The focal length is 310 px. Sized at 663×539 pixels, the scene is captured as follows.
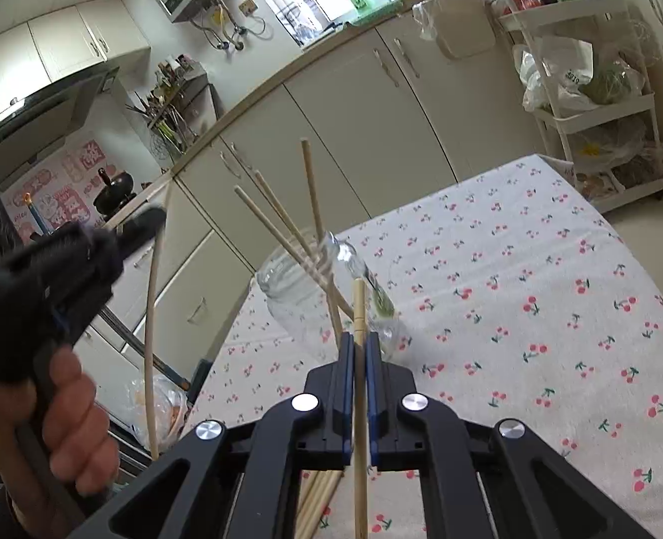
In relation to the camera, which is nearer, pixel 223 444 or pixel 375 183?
pixel 223 444

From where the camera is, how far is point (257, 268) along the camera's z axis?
5.310ft

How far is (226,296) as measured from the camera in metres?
1.45

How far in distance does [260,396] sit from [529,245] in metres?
0.32

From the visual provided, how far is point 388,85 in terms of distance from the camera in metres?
0.84

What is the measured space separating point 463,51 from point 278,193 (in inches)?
35.35

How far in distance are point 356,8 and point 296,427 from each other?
5.340ft

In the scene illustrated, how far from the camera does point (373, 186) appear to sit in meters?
1.11

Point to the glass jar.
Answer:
[328, 293]

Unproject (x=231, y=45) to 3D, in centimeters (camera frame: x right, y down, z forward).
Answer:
(-58.7, -122.3, 130.4)

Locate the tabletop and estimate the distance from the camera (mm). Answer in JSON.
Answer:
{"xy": [559, 333], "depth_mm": 171}

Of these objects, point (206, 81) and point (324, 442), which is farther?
point (206, 81)

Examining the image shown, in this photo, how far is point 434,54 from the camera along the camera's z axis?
710 millimetres

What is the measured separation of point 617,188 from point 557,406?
846 millimetres

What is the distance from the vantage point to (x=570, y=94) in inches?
18.36

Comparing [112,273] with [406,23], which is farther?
[406,23]

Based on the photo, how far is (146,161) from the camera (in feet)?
5.69

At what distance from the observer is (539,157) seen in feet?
1.06

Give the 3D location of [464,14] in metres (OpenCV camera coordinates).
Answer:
(0.316, -0.646, 0.521)
